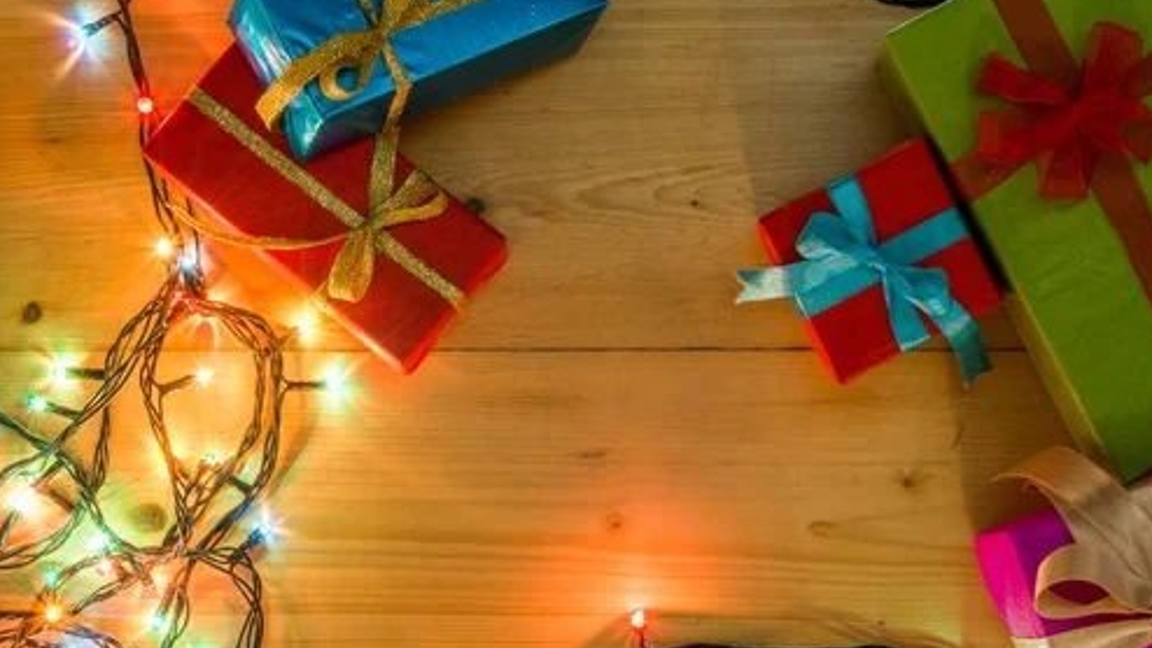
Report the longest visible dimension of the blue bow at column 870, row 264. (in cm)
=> About 11.3 cm
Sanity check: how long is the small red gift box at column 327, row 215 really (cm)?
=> About 15.7 cm
